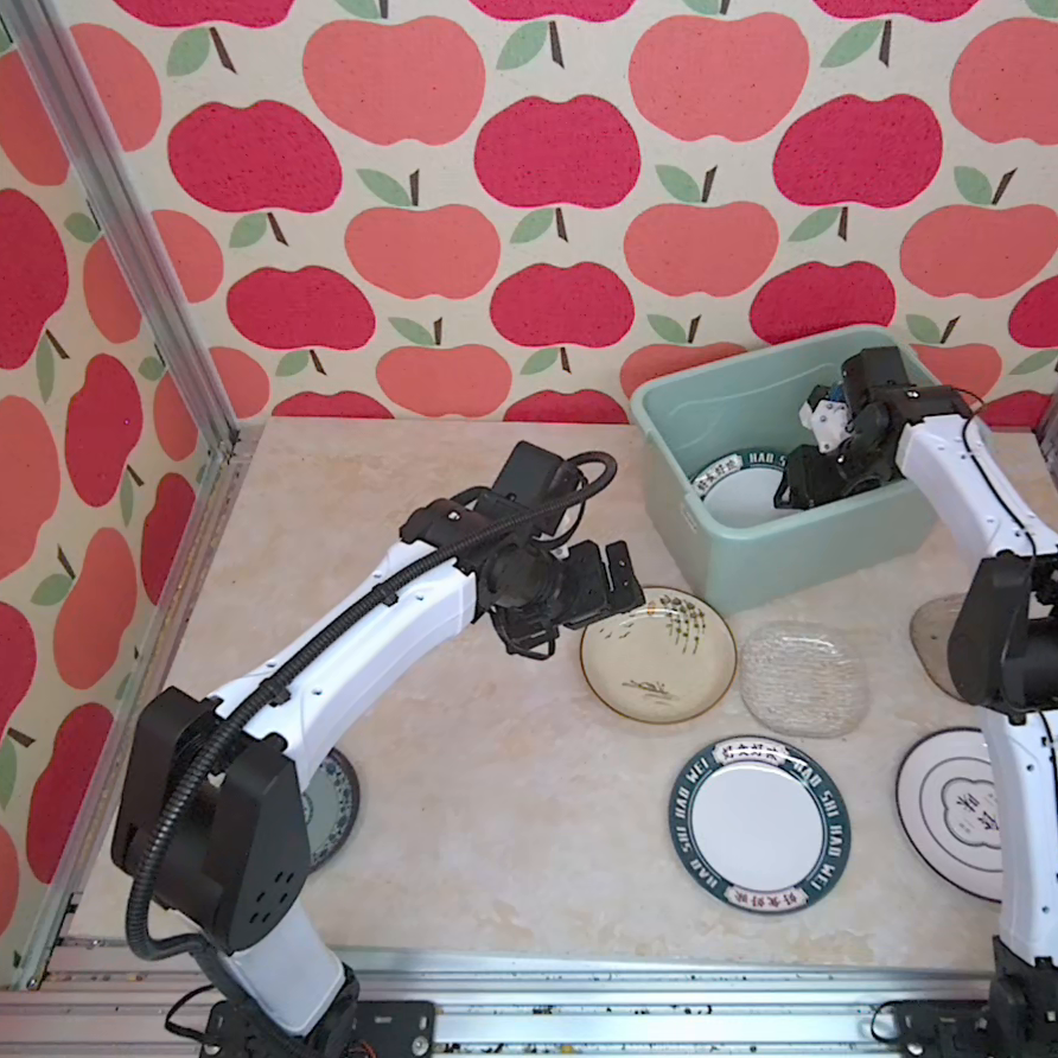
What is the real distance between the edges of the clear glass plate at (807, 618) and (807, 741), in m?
0.144
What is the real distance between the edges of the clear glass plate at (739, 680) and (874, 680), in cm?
15.1
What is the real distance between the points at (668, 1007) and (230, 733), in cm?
54.1
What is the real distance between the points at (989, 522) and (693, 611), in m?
0.407
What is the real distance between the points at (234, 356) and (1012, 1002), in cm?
111.9
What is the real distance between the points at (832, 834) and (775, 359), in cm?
55.0
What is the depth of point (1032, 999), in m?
0.661
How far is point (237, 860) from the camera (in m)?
0.449
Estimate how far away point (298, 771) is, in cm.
46.5
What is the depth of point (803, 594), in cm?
105.7
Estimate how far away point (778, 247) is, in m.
1.066
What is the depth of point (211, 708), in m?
0.471
